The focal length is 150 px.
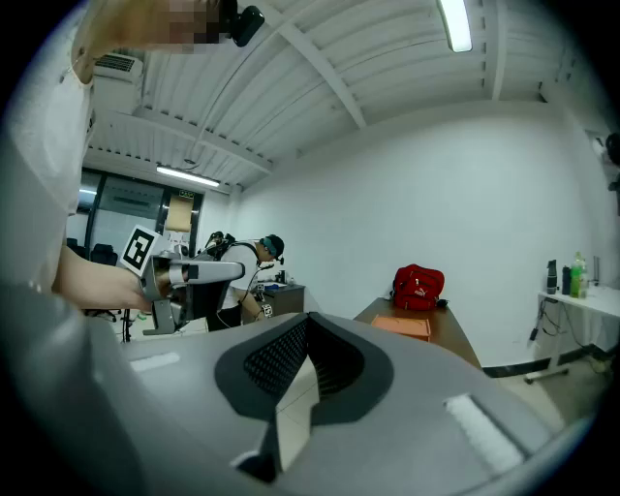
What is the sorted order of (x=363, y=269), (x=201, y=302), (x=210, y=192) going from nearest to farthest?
(x=201, y=302), (x=363, y=269), (x=210, y=192)

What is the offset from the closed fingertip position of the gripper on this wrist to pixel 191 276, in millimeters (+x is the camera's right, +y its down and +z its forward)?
(-148, -12, 50)

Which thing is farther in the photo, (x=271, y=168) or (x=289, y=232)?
(x=271, y=168)

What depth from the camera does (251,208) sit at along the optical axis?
2.790m

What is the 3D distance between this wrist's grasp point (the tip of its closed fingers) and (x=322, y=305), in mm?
1622

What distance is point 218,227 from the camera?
315.8 centimetres

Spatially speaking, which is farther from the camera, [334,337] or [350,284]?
[350,284]

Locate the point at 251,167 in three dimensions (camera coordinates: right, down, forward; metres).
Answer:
(-1.165, -1.518, 2.548)

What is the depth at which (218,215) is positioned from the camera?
3.151 meters

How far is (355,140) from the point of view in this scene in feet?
4.937

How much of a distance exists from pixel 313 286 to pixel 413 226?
1.225 m

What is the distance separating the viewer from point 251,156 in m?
2.140

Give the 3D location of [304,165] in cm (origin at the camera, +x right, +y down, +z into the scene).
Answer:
(-9.5, -116.5, 198.4)

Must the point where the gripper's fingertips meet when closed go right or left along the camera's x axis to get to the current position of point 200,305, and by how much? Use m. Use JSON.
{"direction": "left", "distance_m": 0.162}

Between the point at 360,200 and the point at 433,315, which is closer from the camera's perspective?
the point at 433,315

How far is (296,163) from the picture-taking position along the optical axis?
2.092m

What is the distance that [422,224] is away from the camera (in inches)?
41.67

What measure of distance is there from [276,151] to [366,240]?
2044 mm

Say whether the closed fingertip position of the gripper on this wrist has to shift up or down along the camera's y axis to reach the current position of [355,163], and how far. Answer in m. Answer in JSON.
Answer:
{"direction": "up", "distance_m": 0.975}

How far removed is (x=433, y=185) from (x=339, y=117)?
137.2 cm

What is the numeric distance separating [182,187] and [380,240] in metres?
4.083

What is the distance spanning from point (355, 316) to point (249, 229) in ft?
7.848

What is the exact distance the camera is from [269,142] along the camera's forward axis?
195.9 centimetres

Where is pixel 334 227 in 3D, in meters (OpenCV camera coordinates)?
(0.260, -0.196, 1.597)

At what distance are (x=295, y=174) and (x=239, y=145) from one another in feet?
3.517

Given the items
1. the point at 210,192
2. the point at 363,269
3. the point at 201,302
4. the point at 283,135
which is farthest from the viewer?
the point at 210,192

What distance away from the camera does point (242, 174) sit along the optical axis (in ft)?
9.189
